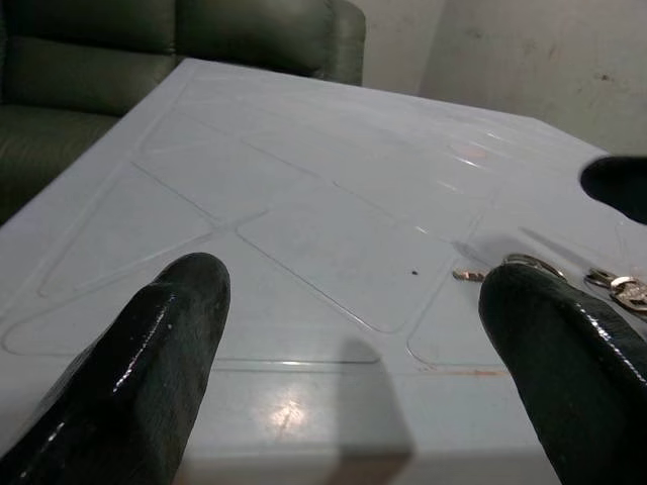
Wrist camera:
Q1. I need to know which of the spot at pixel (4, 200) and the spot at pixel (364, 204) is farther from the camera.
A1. The spot at pixel (4, 200)

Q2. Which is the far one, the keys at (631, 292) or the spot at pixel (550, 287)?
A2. The keys at (631, 292)

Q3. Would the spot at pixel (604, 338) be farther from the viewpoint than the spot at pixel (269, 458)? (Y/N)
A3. N

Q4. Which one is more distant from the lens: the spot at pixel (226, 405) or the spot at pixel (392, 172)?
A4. The spot at pixel (392, 172)

